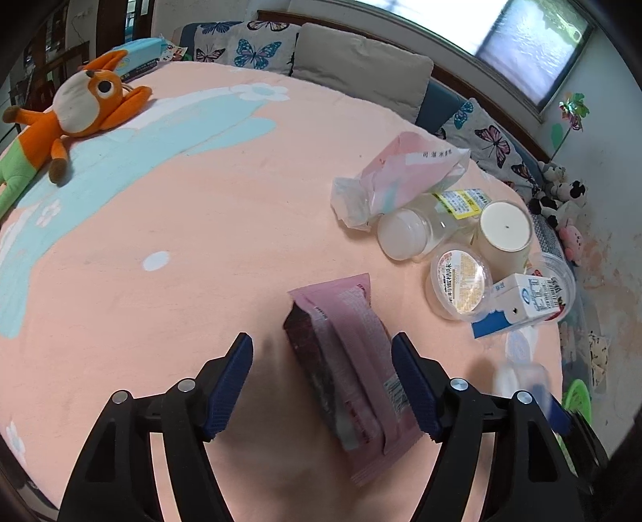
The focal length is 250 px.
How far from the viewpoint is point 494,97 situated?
1101 mm

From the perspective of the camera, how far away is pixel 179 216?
6.85 inches

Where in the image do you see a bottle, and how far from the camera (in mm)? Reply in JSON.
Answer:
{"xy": [405, 232], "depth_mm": 177}

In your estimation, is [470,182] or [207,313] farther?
[470,182]

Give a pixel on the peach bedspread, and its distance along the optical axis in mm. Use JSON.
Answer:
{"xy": [200, 248], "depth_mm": 166}

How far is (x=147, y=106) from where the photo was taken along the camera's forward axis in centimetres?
23.7

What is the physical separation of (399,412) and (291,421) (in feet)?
0.212

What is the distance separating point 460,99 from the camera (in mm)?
796

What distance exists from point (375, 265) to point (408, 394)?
127 millimetres

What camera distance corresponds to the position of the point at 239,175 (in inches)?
8.34

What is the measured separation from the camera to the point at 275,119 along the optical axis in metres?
0.278

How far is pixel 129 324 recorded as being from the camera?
125mm

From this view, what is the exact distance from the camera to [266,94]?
0.312 m

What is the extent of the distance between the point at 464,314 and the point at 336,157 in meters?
0.213

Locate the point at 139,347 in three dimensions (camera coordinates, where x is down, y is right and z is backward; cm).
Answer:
(4.7, -11.4, -12.1)

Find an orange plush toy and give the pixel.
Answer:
[80,108]

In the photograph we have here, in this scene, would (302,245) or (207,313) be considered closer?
(207,313)

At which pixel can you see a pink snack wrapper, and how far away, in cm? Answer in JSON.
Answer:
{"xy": [345, 361], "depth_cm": 12.6}

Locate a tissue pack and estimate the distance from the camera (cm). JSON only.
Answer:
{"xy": [401, 172], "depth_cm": 14.9}

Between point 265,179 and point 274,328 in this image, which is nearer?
point 274,328

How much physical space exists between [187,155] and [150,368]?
20.4 cm

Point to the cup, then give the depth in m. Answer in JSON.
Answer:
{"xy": [513, 377], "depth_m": 0.190}

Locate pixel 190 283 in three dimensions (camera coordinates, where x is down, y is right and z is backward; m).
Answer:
(0.007, -0.088, -0.152)
